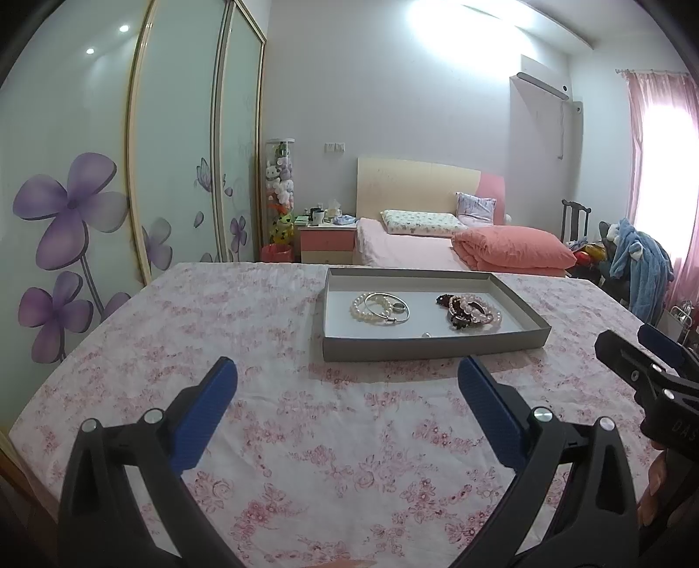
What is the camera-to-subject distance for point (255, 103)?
184.6 cm

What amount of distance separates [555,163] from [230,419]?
3.500 m

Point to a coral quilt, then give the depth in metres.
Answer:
[511,253], 1.233 metres

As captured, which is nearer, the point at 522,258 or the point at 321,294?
the point at 321,294

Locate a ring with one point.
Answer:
(398,309)

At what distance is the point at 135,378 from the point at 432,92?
272.9 centimetres

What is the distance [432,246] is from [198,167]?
155.5 cm

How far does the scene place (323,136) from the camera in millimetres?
2092

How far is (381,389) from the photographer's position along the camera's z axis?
264 millimetres

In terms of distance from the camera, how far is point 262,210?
2279mm

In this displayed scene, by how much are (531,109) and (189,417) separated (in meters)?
3.356

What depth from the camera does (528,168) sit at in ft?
7.216

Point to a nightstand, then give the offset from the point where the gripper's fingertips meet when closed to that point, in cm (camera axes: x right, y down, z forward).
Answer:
(328,244), offset (-16.3, -36.0, 201.0)

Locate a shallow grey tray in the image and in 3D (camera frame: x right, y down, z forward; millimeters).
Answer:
[430, 347], at (96, 72, 297)

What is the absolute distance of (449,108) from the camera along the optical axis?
1980mm

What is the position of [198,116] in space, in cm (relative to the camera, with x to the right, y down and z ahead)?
(-80.8, -91.0, 107.0)

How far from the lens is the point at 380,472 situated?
6.96 inches

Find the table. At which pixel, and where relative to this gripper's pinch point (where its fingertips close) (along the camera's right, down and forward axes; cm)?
[305,419], offset (-4.0, 9.0, 9.4)

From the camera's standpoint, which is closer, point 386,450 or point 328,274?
point 386,450

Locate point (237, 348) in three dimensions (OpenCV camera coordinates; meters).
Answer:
(-0.140, 0.080, 0.311)

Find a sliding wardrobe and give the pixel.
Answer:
(109, 174)

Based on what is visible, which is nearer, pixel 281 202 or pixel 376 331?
pixel 376 331

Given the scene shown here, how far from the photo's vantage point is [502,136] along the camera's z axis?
207.2 cm
